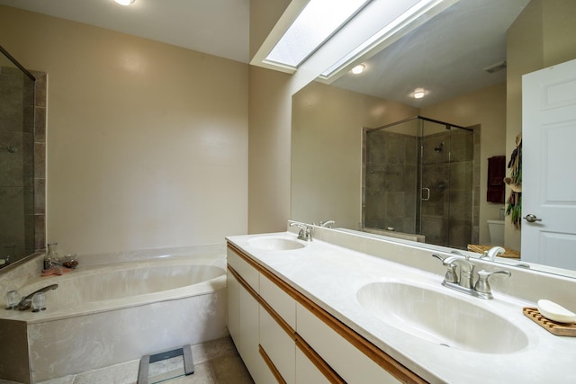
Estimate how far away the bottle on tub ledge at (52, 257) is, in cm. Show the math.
Endpoints: (50, 242), (52, 267)
True span ≈ 21.1 cm
Span in the image = √((52 − 50)² + (267 − 242)²) = 25 px
Focal length ≈ 240 px
Distance from the camera = focal length × true span ÷ span in the image = 240 × 21.1 ÷ 25 = 202.6 cm
